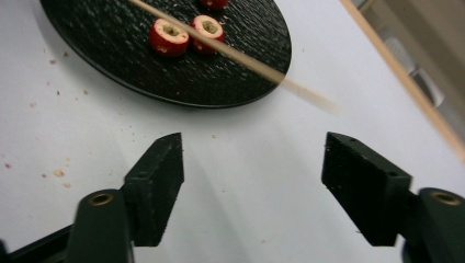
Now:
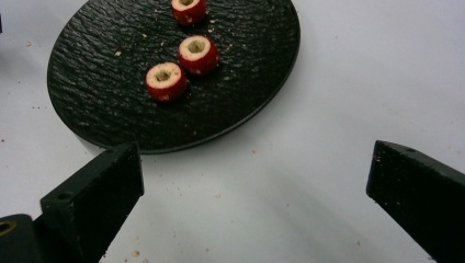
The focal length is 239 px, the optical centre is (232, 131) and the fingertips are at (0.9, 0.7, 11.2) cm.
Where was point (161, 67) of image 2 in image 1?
[172, 23]
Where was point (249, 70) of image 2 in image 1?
[240, 72]
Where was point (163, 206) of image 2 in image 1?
[111, 143]
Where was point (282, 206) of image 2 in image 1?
[217, 191]
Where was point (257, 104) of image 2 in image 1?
[238, 100]
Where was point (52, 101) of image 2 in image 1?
out of view
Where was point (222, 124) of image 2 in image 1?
[204, 99]
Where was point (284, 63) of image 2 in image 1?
[269, 82]
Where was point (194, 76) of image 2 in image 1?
[194, 49]
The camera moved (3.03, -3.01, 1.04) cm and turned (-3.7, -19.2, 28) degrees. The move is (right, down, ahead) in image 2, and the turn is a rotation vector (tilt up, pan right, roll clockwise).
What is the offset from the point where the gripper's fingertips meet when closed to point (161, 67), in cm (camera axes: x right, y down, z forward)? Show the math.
Same point in image 1: (172, 23)
Lens distortion: small
Without the rotation = (172, 23) rotated by (3.7, 19.2, -28) degrees = (204, 33)
Parallax in x = 204 - 161 = 43 px
Pixels from centre = 204 - 232 = -28 px
Depth = (focal length * move right - pixels from centre * move ahead) / parallax = (239 * 3.03 - (-28) * 1.04) / 43 = (724.17 - (-29.12)) / 43 = 753.29 / 43 = 17.5 cm
Right of the camera = (x - centre x) * depth / focal length = (161 - 232) * 17.5 / 239 = -5.2 cm
Down from the camera = (y - centre y) * depth / focal length = (67 - 131) * 17.5 / 239 = -4.7 cm
Offset = (right, down, depth) - fingertips = (-5.2, -4.7, 17.5) - (0.9, 0.7, 11.2) = (-6.1, -5.4, 6.3) cm
Between the fingers? no
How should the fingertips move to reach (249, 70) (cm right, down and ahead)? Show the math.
Same point in image 1: (240, 72)
Lens distortion: small
Without the rotation = (240, 72) rotated by (3.7, 19.2, -28) degrees = (286, 36)
Parallax in x = 286 - 249 = 37 px
Pixels from centre = 286 - 232 = 54 px
Depth = (focal length * move right - pixels from centre * move ahead) / parallax = (239 * 3.03 - 54 * 1.04) / 37 = (724.17 - 56.16) / 37 = 668.01 / 37 = 18.1 cm
Right of the camera = (x - centre x) * depth / focal length = (249 - 232) * 18.1 / 239 = 1.3 cm
Down from the camera = (y - centre y) * depth / focal length = (70 - 131) * 18.1 / 239 = -4.6 cm
Offset = (right, down, depth) - fingertips = (1.3, -4.6, 18.1) - (0.9, 0.7, 11.2) = (0.4, -5.3, 6.9) cm
Between the fingers? no
